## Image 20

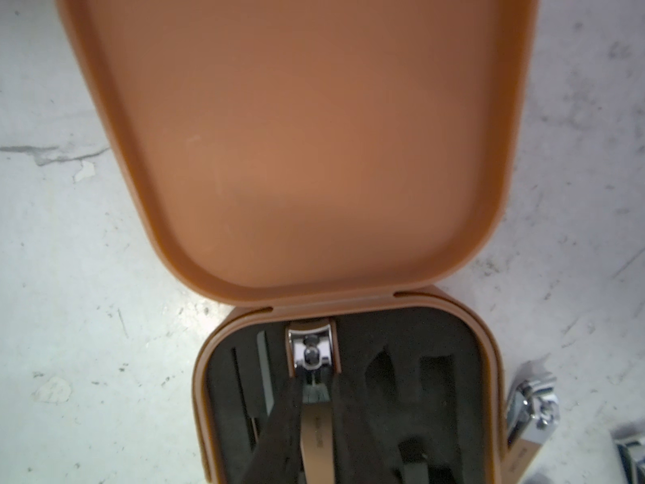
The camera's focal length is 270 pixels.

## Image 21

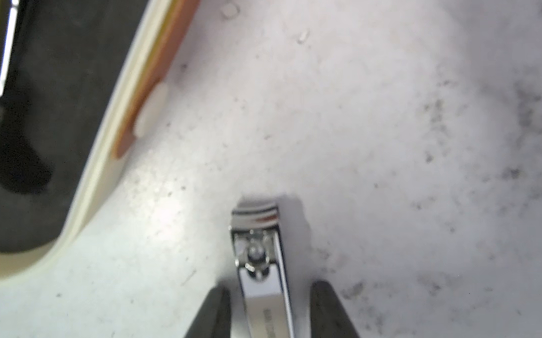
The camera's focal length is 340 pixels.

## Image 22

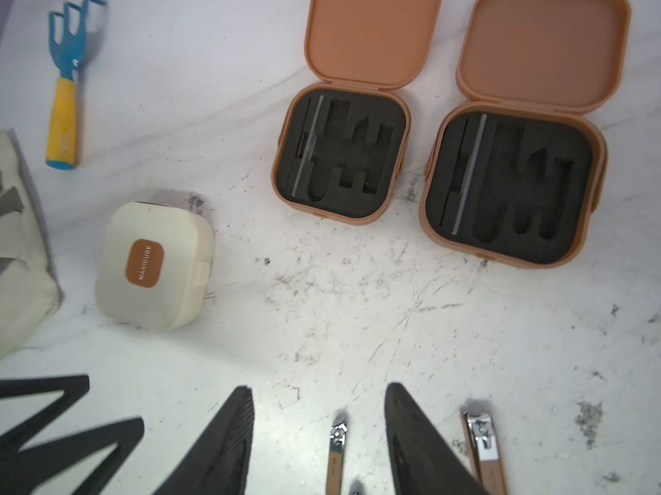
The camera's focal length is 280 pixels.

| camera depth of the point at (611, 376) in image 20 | 4.2 inches |
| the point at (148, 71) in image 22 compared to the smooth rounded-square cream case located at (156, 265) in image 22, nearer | the smooth rounded-square cream case located at (156, 265) in image 22 |
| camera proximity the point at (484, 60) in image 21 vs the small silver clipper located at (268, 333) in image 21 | the point at (484, 60) in image 21 |
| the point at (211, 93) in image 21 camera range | 3.1 inches |
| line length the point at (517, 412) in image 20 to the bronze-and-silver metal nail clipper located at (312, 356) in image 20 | 3.4 inches |
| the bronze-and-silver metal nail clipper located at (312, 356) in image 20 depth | 3.4 inches |
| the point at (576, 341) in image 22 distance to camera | 8.1 inches |
